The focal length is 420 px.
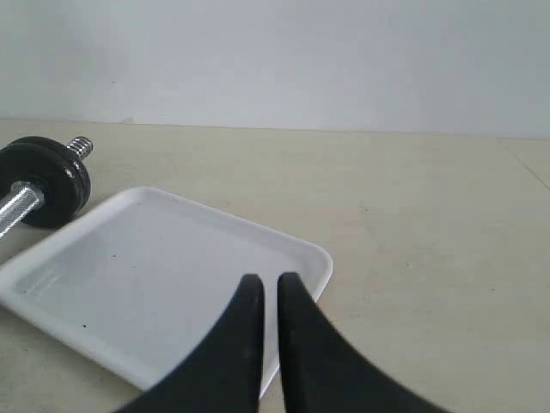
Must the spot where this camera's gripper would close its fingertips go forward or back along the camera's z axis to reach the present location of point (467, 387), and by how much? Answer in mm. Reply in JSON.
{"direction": "forward", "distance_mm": 176}

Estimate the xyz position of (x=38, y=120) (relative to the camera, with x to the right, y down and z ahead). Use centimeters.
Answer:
(-37.2, -10.7, 67.7)

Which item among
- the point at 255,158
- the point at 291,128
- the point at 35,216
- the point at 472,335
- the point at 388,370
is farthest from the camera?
the point at 291,128

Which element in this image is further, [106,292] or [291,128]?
[291,128]

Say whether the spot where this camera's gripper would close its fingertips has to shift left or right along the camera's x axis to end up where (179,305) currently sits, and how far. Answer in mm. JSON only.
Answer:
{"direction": "left", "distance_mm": 77}

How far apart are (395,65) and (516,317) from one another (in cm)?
38.6

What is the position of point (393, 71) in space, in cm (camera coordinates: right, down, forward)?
(17.4, -16.9, 61.9)

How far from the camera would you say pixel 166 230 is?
1.443 ft

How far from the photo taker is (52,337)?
0.321 meters

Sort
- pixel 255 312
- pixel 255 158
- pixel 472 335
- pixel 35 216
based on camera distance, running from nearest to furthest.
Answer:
pixel 255 312 < pixel 472 335 < pixel 35 216 < pixel 255 158

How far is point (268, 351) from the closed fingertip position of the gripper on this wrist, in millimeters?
216

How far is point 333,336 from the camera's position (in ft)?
0.273

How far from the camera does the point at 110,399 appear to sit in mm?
282

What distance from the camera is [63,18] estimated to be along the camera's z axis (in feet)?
1.941

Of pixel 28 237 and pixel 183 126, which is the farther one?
pixel 183 126

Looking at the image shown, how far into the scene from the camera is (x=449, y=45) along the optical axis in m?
0.595

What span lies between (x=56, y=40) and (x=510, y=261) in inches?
25.11

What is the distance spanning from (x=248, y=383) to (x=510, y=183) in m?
0.567

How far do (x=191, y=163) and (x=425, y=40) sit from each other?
0.366 meters

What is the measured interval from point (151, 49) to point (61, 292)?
0.381 m

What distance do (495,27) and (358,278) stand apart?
1.382 feet

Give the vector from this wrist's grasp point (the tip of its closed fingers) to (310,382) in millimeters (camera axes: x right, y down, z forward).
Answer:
(6, -1, -53)

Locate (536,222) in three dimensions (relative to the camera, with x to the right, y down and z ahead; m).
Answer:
(0.291, 0.038, 0.472)

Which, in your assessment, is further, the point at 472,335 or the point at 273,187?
the point at 273,187

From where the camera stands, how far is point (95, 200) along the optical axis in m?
0.488

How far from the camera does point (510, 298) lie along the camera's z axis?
14.59 inches

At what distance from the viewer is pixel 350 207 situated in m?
0.486
